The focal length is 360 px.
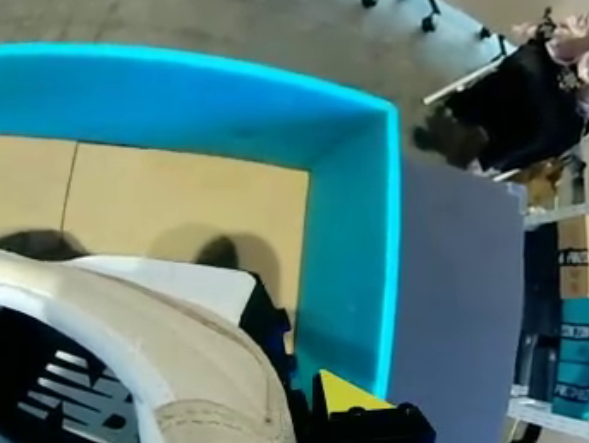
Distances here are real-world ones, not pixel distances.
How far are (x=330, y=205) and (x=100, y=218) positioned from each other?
0.187 metres

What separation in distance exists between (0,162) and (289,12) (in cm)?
134.2

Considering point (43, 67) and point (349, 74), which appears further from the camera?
point (349, 74)

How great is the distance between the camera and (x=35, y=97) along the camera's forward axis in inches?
7.54

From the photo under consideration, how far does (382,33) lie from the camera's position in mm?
1428

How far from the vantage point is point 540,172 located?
129.7 cm

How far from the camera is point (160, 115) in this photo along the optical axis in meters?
0.231

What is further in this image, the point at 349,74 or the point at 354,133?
the point at 349,74

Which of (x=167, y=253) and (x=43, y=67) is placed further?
(x=167, y=253)

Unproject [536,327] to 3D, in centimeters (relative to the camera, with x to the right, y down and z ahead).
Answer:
(92.6, 38.8, 111.2)

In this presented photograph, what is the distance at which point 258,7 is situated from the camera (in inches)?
49.52

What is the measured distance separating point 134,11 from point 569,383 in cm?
208.5

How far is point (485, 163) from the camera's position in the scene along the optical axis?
1.168m

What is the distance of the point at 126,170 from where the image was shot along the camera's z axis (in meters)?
0.280

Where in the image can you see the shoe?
(181, 387)

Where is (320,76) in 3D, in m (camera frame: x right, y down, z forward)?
(0.098, -0.549, 1.288)

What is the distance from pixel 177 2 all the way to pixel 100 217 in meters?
1.259

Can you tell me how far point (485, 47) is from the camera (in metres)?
1.665
